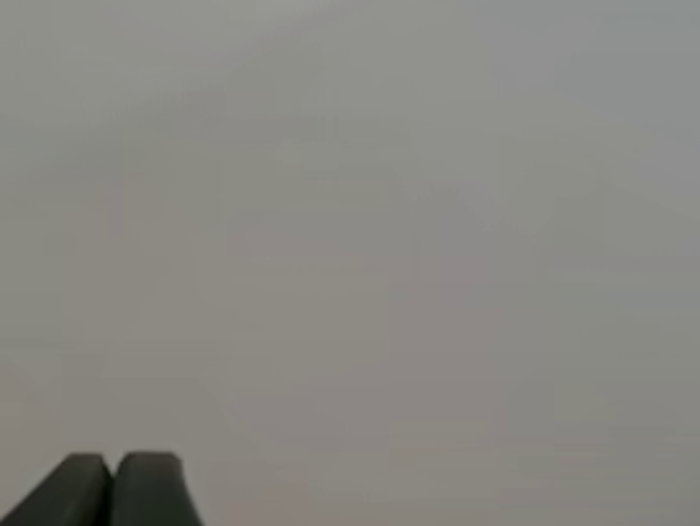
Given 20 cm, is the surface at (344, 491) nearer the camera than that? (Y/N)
N
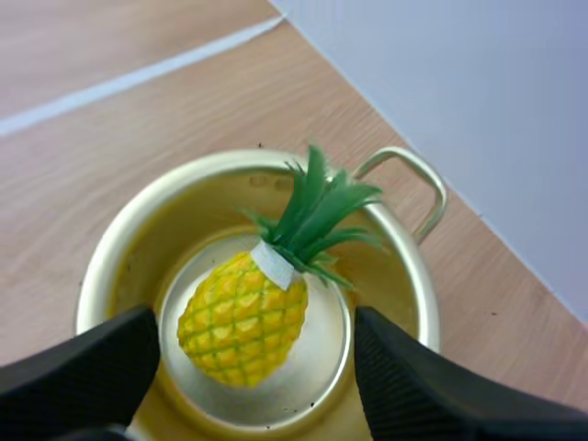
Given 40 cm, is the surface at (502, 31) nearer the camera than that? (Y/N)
Y
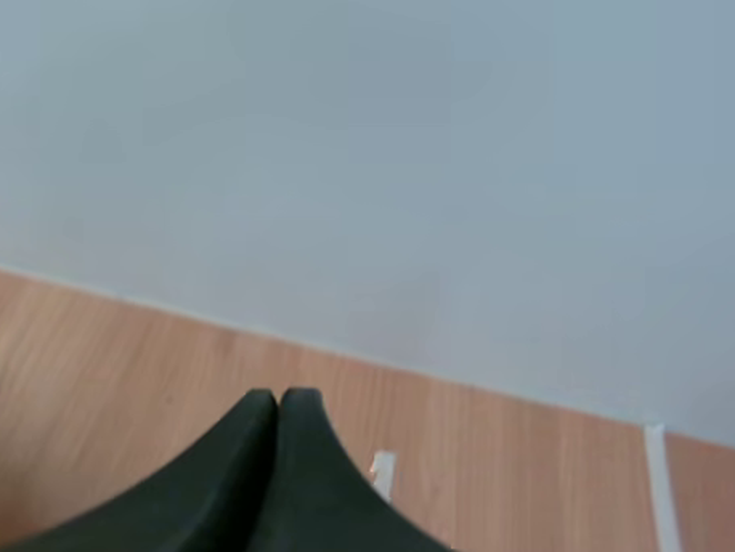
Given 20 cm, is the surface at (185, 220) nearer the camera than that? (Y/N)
N
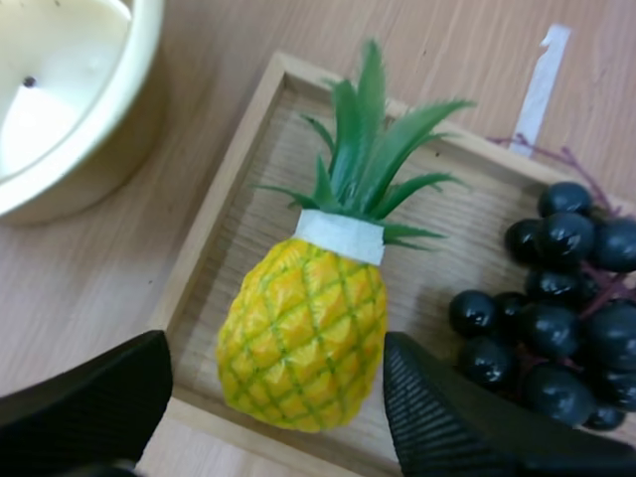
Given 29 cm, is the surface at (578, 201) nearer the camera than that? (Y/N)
Y
